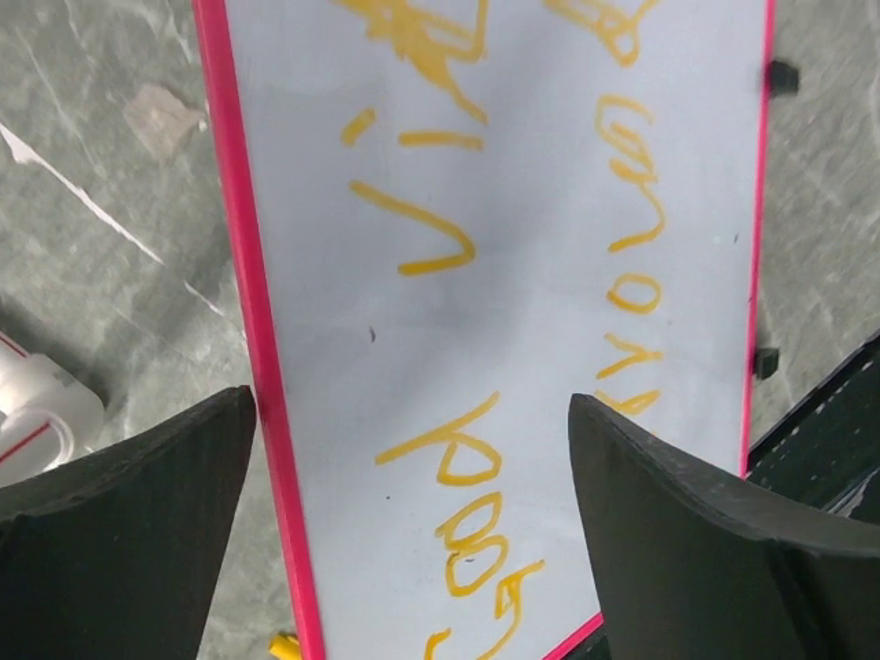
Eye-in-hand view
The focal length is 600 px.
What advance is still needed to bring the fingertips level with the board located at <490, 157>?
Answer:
8.0 centimetres
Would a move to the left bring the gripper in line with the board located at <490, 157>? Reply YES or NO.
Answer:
NO
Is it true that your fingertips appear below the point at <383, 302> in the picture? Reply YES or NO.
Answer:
YES
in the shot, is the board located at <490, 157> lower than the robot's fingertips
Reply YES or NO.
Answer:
NO
